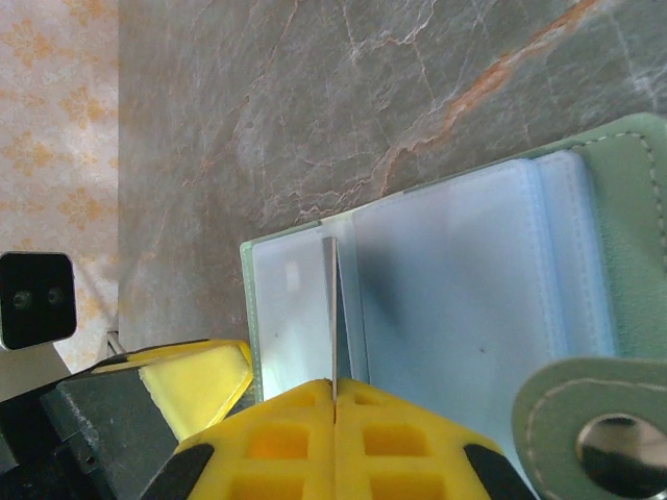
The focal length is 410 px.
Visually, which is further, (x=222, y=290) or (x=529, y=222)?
(x=222, y=290)

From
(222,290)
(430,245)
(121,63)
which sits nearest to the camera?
(430,245)

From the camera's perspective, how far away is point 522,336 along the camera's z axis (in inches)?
3.13

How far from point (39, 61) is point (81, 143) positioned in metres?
0.11

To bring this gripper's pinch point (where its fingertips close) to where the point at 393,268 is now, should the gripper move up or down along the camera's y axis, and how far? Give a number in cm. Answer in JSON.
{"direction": "up", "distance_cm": 2.9}

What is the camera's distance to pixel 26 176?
0.53 meters

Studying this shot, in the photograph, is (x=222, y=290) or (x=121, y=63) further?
(x=121, y=63)

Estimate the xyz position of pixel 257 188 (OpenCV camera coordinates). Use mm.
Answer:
(-38, -28, 196)

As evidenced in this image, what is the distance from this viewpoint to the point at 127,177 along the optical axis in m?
0.47

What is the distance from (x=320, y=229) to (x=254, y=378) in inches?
3.28

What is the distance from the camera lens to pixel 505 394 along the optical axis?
82 mm

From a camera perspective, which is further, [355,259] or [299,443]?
[355,259]

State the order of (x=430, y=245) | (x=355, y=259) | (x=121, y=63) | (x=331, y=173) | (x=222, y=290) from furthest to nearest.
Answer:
(x=121, y=63), (x=222, y=290), (x=331, y=173), (x=355, y=259), (x=430, y=245)

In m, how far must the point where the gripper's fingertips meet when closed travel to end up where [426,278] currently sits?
0.04

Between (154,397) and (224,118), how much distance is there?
151 millimetres

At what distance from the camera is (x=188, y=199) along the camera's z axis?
28.5 cm

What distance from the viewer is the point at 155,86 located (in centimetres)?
35.8

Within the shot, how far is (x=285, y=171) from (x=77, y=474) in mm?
148

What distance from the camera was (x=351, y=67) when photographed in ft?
0.45

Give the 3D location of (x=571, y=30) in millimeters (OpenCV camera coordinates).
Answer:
(47, -44, 82)

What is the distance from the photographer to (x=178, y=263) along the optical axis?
30.3cm

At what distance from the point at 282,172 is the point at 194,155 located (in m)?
0.12

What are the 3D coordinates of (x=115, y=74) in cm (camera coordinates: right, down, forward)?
(-32.4, -25.1, 58.7)

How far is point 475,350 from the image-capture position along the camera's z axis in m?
0.09

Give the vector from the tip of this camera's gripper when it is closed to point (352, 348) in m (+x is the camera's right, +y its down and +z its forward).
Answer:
(0.004, -0.005, 0.028)

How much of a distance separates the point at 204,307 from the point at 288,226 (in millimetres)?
117

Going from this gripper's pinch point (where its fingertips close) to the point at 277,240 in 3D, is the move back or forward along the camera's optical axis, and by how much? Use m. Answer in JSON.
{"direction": "forward", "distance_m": 0.065}
